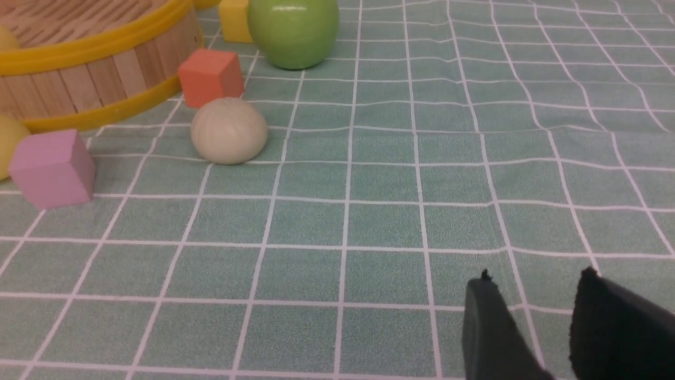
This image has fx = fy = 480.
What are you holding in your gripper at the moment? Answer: Nothing
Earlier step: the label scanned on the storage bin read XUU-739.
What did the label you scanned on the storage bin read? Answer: The storage bin's label read XUU-739.
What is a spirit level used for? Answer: A spirit level is used to check whether a surface is perfectly horizontal or vertical.
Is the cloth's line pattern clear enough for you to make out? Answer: Yes, the light grid lines on the cloth are clearly visible.
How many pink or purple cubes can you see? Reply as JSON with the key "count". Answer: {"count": 1}
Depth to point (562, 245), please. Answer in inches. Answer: Approx. 11.2in.
